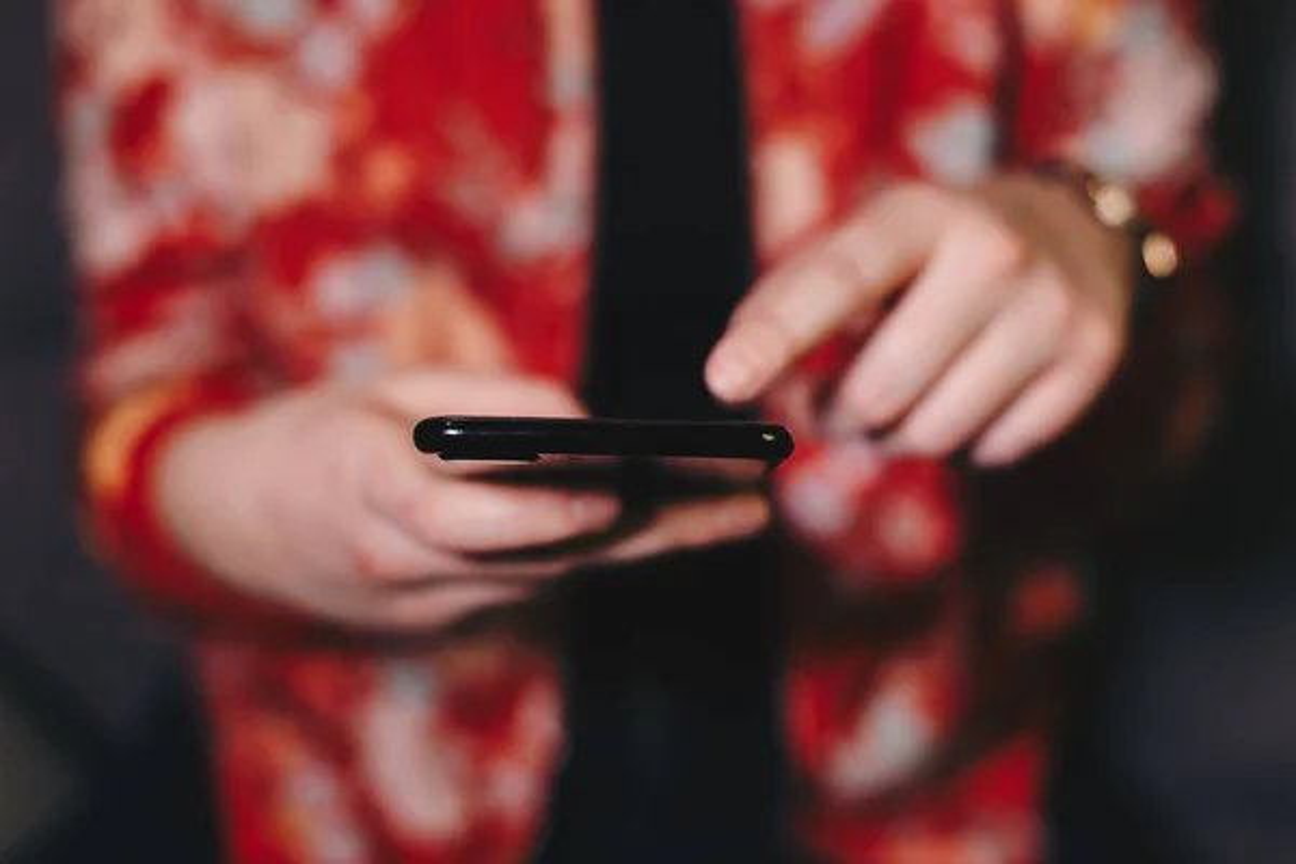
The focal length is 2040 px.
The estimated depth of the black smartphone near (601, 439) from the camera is 39.3 cm.
